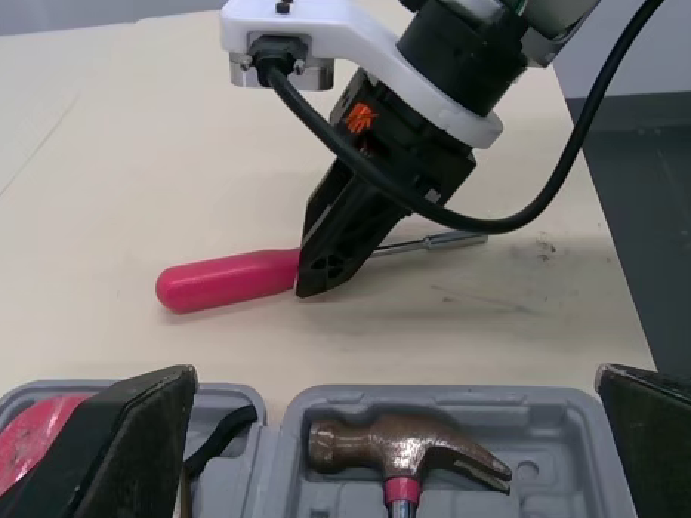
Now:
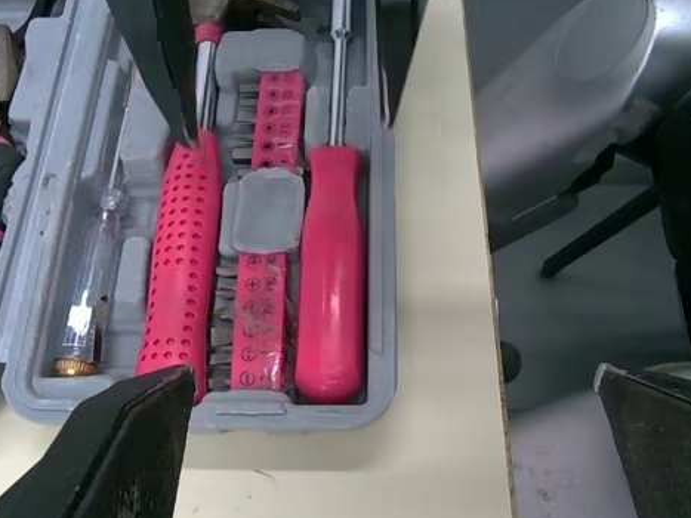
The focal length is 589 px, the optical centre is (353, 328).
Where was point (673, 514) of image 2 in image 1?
on the gripper
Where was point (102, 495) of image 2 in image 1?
on the gripper
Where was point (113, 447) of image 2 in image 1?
on the gripper
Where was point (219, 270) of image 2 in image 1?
out of view
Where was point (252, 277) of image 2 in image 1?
out of view
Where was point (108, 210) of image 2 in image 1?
out of view
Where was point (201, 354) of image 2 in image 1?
out of view
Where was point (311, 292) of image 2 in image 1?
out of view
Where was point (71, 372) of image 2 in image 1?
out of view
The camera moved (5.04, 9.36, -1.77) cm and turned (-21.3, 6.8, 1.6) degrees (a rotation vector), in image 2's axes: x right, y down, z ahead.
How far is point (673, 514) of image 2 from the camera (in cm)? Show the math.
Same point in image 1: it moves with the camera, so can't triangulate
Estimated depth ~ 8.1 cm
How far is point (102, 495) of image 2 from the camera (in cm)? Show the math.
Same point in image 1: it moves with the camera, so can't triangulate
Estimated depth ~ 6.5 cm
